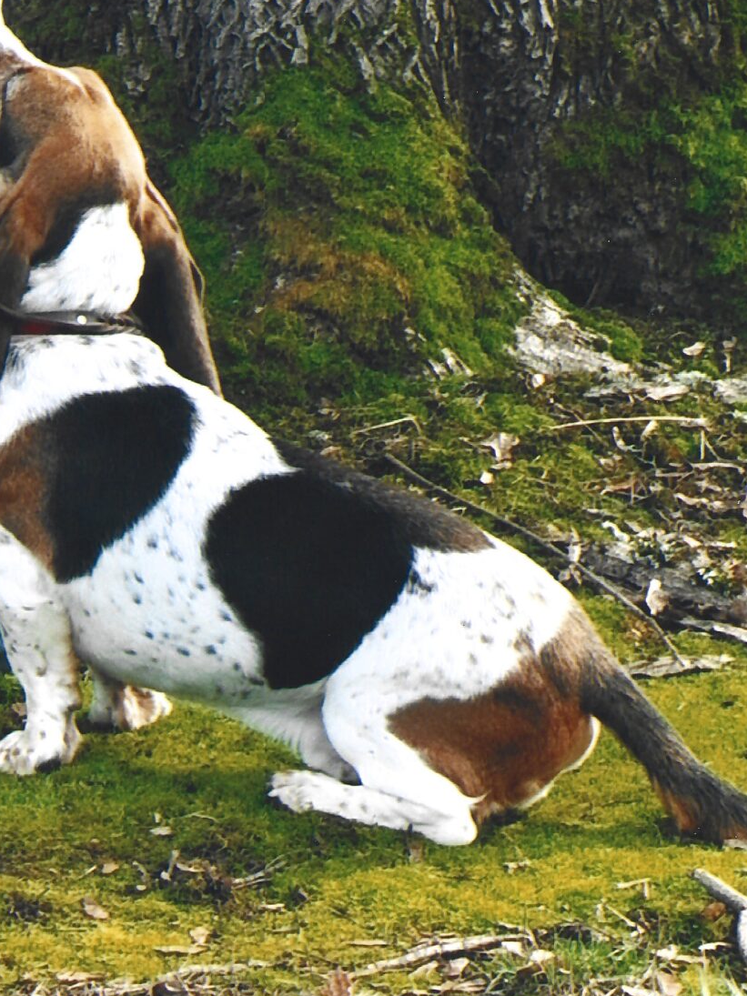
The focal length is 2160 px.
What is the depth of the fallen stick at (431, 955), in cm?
320.3
